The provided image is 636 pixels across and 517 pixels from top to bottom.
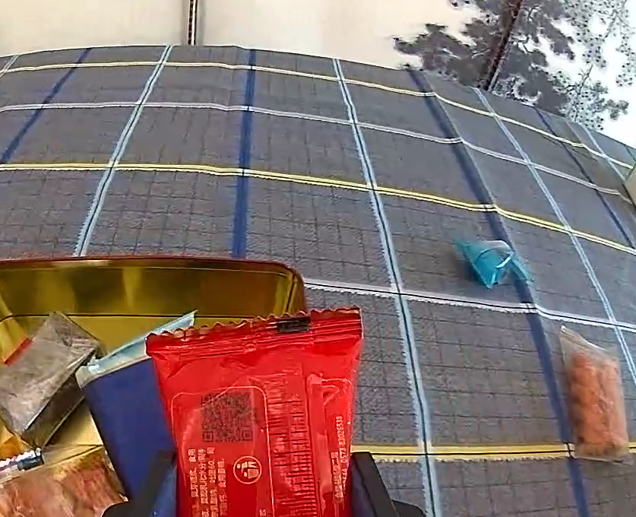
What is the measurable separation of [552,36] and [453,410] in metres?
0.75

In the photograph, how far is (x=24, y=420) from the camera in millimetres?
166

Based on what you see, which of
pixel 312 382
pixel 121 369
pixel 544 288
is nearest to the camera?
pixel 312 382

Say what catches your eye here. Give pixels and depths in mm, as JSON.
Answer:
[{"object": "grey packet", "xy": [41, 388], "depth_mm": 179}, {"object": "orange bag", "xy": [597, 395], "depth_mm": 261}, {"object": "orange packet", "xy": [18, 505], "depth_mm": 134}, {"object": "gold tin", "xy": [132, 285], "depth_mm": 225}, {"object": "red snack packet", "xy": [269, 498], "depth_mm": 97}, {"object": "blue packet", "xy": [124, 422], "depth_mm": 167}]

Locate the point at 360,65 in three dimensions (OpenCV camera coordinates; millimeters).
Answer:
(60, -255, 579)

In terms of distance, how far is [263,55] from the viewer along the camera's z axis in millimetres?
547

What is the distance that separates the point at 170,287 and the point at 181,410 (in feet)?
0.43

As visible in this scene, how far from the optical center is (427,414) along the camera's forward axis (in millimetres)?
244

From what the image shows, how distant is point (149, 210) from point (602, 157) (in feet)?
2.04

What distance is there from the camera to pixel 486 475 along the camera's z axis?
0.23 metres

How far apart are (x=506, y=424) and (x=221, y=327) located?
204mm

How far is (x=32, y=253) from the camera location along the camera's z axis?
0.27 meters

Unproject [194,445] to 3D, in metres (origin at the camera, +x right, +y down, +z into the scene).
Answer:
(-0.030, 0.045, 0.104)

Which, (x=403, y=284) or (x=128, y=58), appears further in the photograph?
(x=128, y=58)

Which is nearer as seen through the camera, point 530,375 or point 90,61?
point 530,375

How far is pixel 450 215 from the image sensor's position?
0.38 m

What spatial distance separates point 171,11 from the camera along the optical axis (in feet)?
2.08

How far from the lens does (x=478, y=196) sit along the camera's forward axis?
0.41 metres
